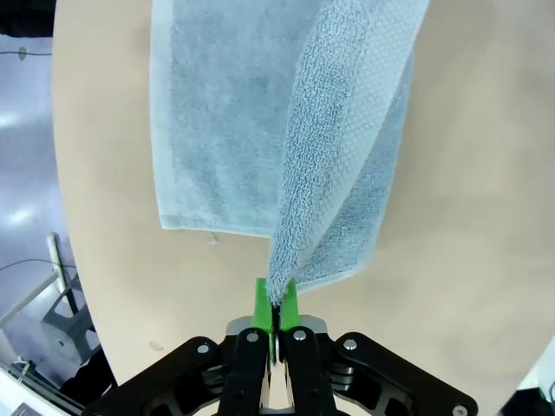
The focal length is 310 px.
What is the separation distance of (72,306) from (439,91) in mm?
1979

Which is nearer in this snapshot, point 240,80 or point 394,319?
point 240,80

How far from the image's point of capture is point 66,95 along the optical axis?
24.4 cm

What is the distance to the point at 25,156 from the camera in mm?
1363

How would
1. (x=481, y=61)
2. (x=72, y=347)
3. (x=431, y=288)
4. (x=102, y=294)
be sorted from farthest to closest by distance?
1. (x=72, y=347)
2. (x=102, y=294)
3. (x=431, y=288)
4. (x=481, y=61)

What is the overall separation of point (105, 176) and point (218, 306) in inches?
6.67

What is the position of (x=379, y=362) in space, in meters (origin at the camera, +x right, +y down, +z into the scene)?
(0.033, 0.048, 0.090)

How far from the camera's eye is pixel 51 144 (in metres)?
1.300

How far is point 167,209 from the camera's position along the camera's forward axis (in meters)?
0.269

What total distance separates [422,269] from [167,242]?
23.3 centimetres

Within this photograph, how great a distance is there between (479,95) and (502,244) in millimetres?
132

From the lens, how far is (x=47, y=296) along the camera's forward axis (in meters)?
1.790

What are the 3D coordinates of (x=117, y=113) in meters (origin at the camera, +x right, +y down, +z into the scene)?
(-0.139, -0.089, 0.243)

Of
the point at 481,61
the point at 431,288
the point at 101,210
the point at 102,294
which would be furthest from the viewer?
the point at 102,294

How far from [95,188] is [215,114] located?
150 millimetres

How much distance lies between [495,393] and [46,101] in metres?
1.898

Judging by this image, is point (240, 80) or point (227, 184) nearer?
point (240, 80)

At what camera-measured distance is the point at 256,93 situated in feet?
0.711

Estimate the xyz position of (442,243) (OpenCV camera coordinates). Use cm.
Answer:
(14.0, 2.5, 23.9)

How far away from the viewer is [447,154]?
0.212 metres

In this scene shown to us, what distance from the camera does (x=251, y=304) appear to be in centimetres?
29.6

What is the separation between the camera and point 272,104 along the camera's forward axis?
21.8 centimetres

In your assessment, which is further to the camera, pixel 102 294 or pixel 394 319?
pixel 102 294
